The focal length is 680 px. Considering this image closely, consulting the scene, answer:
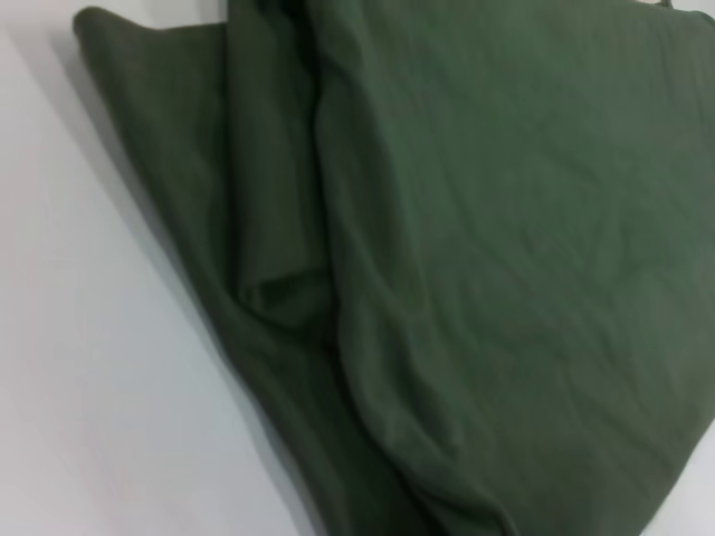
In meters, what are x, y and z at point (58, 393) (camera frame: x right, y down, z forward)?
(-0.067, 0.028, 0.159)

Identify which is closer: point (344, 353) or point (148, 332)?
point (148, 332)

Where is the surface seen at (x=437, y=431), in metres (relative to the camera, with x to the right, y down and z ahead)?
(0.027, 0.050, 0.214)

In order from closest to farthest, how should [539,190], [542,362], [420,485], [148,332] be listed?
[148,332] → [420,485] → [542,362] → [539,190]

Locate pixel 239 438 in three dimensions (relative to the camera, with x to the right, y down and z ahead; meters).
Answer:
(-0.029, 0.044, 0.183)

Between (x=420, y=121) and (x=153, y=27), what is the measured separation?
10.6 cm

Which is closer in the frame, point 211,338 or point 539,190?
point 211,338

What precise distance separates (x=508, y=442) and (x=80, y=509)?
0.465ft

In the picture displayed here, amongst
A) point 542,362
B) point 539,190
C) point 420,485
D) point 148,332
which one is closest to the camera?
point 148,332

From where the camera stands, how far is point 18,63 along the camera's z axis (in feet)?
0.608

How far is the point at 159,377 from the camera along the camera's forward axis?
0.175 meters

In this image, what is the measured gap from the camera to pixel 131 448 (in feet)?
0.539

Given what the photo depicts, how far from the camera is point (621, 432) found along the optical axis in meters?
0.276

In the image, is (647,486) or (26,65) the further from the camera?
(647,486)

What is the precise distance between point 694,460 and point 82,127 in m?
0.292

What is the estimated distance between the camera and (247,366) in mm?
191

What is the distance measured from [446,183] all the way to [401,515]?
12.8 centimetres

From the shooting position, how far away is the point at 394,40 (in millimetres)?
277

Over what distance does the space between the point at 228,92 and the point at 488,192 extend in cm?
12.1

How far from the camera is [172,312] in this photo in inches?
7.27

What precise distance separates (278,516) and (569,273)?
17.7 centimetres

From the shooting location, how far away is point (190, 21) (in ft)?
0.754

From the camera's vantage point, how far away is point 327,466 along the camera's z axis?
0.636 feet
